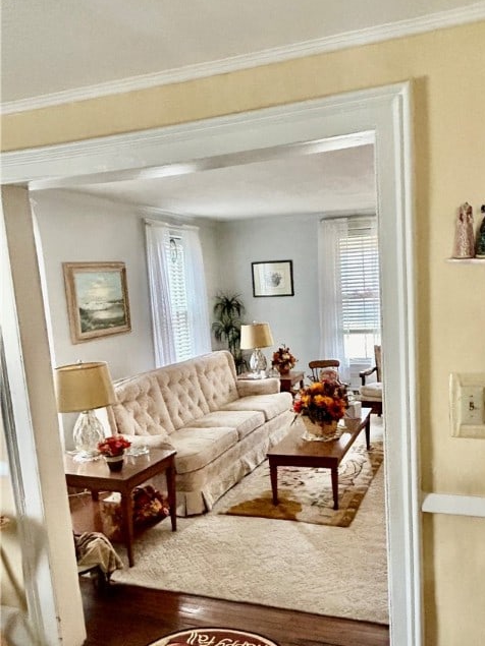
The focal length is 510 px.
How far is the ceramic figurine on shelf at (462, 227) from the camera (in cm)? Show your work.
Edge pixels: (465, 202), (463, 259)
Real size ≈ 17.7 cm
Apparent size = √((465 − 463)² + (259 − 202)²) = 57 px
Distance = focal length × real size / apparent size = 510 × 17.7 / 57 = 158.4 cm
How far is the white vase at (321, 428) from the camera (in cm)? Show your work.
Edge pixels: (301, 421), (338, 427)
Real size ≈ 30.5 cm
Apparent size = √((338 − 301)² + (427 − 421)²) = 37 px
Distance = focal length × real size / apparent size = 510 × 30.5 / 37 = 420.4 cm
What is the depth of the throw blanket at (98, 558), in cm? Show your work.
Edge pixels: (76, 562), (121, 562)
Real size ≈ 25.6 cm
Apparent size = 121 − 76 = 45 px
Distance = focal length × real size / apparent size = 510 × 25.6 / 45 = 290.1 cm
